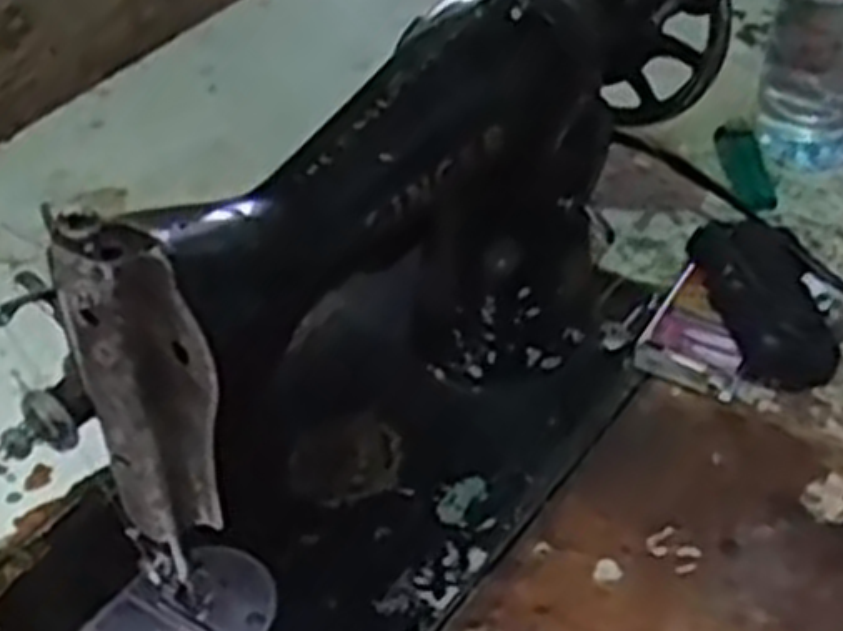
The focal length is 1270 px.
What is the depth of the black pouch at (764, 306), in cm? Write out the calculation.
Edge pixels: (723, 222), (798, 392)
Actual span ≈ 9.6 cm
Apparent span = √((798 - 723)² + (392 - 222)²) = 186 px
Depth = focal length · actual span / apparent span = 1270 · 9.6 / 186 = 65.5 cm
